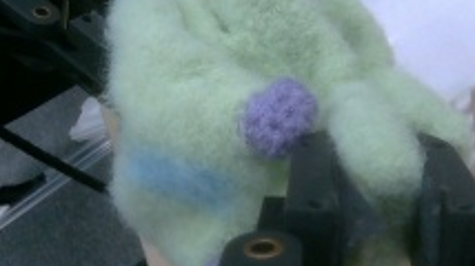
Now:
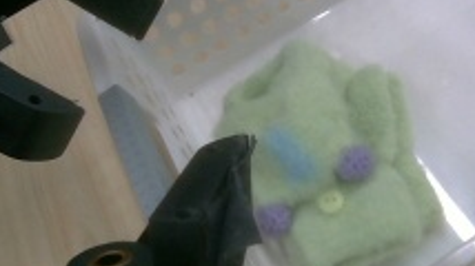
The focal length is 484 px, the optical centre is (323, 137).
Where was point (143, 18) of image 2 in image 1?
moved
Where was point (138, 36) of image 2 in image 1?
moved
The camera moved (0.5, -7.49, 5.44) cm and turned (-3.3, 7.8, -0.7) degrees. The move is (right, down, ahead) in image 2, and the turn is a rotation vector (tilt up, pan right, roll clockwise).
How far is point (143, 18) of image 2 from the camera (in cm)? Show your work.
In image 1: it moved, so can't triangulate
Estimated depth ≈ 18.9 cm
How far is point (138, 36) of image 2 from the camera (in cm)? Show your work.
In image 1: it moved, so can't triangulate
Estimated depth ≈ 19.6 cm
